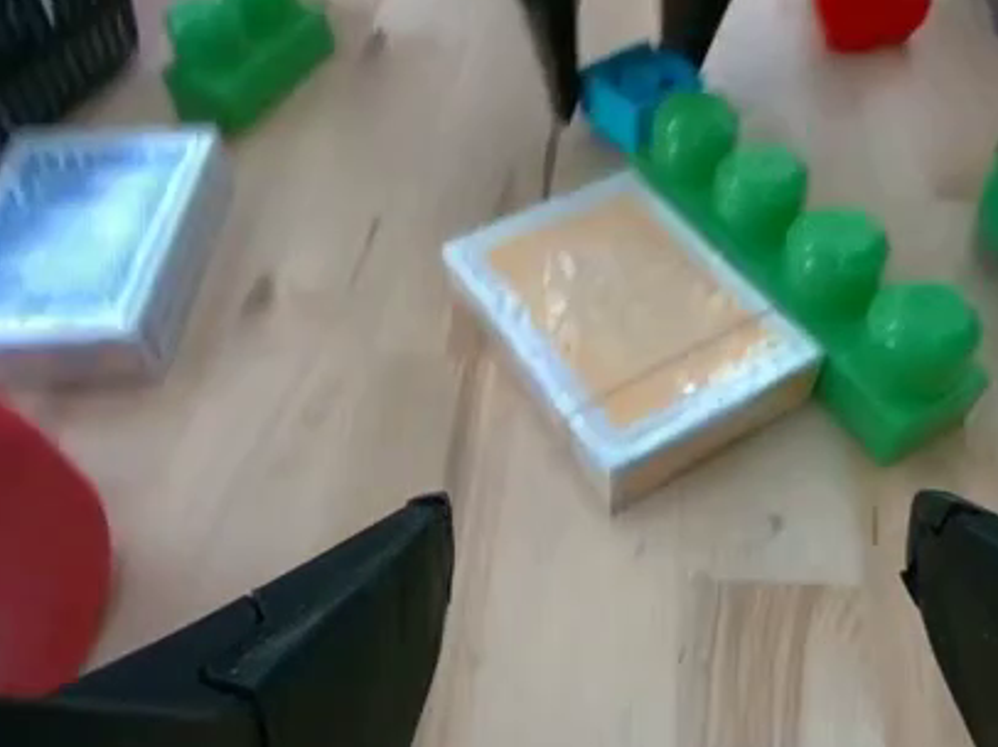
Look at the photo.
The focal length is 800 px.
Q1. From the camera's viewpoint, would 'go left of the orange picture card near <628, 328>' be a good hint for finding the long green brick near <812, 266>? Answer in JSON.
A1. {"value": "no"}

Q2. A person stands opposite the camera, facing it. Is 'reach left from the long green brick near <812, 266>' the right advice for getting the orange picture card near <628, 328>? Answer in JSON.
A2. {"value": "no"}

